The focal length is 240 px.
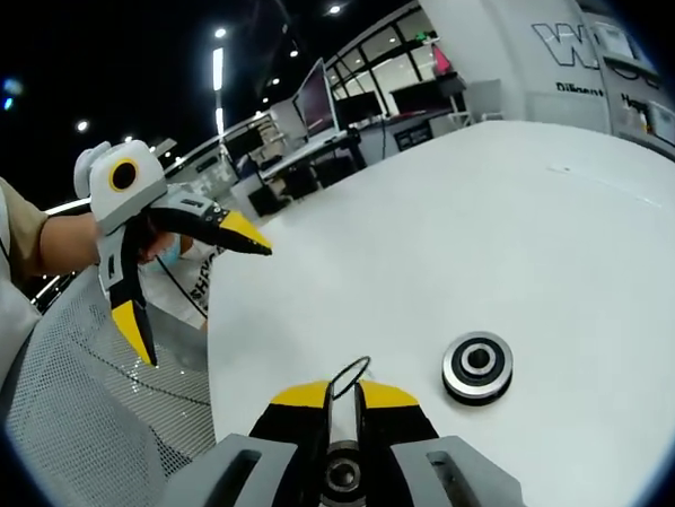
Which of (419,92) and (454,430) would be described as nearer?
(454,430)

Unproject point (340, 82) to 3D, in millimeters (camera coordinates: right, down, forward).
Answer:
(27, -3118, 3547)

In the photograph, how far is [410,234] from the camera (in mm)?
267

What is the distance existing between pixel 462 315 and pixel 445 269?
56 mm

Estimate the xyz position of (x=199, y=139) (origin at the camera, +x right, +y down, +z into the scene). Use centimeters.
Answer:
(-275.5, -228.6, 377.4)

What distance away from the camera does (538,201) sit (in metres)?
0.22

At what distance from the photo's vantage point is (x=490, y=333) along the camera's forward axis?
114 millimetres

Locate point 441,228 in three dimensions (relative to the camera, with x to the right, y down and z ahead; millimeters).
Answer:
(118, -29, 252)

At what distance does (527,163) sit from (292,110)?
495.1 centimetres

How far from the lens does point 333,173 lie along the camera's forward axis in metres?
2.27

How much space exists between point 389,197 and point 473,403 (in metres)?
0.34

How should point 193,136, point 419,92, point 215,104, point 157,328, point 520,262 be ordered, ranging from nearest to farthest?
point 520,262 < point 157,328 < point 419,92 < point 215,104 < point 193,136

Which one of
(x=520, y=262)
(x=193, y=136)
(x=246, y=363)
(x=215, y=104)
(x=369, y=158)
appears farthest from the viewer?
(x=193, y=136)

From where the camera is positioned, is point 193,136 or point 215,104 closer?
point 215,104

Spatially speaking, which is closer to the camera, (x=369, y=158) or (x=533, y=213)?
(x=533, y=213)

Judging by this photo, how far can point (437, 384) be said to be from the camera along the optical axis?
121 millimetres

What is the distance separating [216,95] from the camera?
2789 millimetres

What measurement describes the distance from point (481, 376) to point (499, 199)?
0.25m

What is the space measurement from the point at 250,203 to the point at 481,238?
10.827ft

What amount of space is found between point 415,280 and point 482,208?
14.6 centimetres

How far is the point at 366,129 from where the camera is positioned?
194.6cm

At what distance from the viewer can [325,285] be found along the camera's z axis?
0.25 metres

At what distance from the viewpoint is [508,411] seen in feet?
0.28
